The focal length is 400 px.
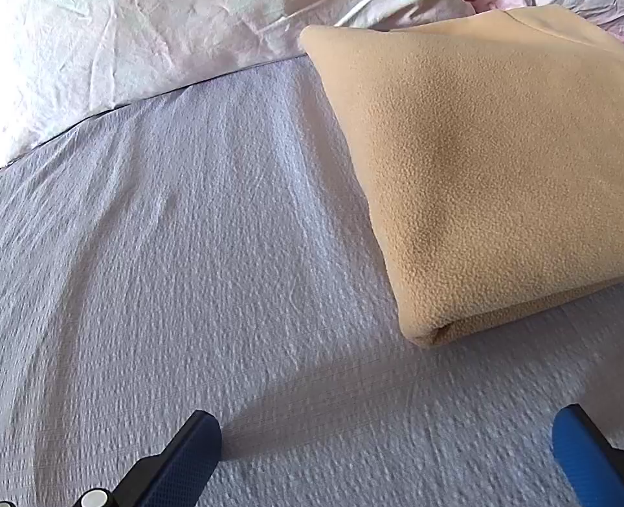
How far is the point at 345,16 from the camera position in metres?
0.301

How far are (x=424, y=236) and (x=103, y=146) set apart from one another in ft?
0.827

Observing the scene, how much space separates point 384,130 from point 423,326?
66mm

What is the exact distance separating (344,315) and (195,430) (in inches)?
2.45

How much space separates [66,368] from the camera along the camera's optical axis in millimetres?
136

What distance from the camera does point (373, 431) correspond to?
105mm

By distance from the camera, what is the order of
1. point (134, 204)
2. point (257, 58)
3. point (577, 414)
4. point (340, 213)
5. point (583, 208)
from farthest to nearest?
point (257, 58) → point (134, 204) → point (340, 213) → point (583, 208) → point (577, 414)

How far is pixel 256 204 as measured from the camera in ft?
0.587

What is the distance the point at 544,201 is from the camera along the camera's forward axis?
106 mm

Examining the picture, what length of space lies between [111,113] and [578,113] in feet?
1.076

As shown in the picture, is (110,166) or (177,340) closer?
(177,340)

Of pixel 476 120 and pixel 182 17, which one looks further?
pixel 182 17

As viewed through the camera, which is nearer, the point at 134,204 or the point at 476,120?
the point at 476,120

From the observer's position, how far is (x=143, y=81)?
0.946 ft

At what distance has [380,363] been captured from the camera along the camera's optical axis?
0.392 ft

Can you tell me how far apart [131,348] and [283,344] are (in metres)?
0.060

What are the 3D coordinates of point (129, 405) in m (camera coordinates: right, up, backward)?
(-0.066, -0.049, -0.122)

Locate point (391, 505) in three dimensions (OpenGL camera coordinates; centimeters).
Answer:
(1.9, -6.7, -9.0)

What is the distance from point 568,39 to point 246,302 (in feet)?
0.810

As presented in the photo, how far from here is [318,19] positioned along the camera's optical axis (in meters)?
0.296

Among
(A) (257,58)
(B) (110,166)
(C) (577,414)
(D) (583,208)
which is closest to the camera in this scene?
(C) (577,414)

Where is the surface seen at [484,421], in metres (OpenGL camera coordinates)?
(0.049, -0.048, -0.101)

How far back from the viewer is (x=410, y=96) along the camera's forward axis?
0.431ft
